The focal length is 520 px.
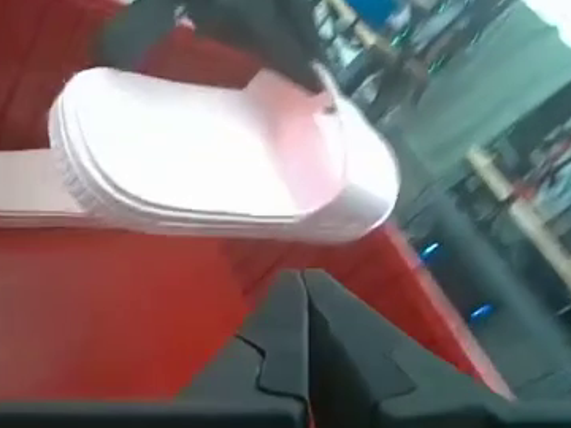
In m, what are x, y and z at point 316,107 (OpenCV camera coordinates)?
(0.017, -0.063, 0.306)

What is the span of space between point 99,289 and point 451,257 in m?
2.94

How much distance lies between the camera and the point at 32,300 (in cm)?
44.9

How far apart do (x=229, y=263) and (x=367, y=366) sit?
596 millimetres

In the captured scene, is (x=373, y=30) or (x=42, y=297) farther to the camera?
(x=373, y=30)

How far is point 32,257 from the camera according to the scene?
47.9cm

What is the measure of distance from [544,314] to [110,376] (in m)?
3.12

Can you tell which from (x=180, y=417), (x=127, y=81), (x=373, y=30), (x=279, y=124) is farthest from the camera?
(x=373, y=30)

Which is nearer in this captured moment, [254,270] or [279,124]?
[279,124]

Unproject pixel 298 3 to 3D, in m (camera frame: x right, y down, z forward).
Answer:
(0.007, -0.116, 0.283)

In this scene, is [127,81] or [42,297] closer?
[127,81]

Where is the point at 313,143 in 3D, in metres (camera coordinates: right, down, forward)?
(0.015, -0.041, 0.303)

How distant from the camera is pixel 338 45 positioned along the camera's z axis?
12.029 feet

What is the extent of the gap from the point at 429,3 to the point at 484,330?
240.7cm

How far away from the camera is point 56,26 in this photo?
44.4 cm

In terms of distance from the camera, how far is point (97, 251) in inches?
21.21

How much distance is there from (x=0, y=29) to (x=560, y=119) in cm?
410.6

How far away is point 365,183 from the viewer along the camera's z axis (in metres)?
0.30

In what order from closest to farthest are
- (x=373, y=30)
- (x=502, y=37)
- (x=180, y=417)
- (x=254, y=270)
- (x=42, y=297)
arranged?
(x=180, y=417)
(x=42, y=297)
(x=254, y=270)
(x=373, y=30)
(x=502, y=37)

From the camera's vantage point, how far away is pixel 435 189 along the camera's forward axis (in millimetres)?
3480

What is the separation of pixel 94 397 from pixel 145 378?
5.7 centimetres

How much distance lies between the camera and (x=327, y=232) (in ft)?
1.00

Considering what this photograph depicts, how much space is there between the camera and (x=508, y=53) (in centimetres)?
430.4
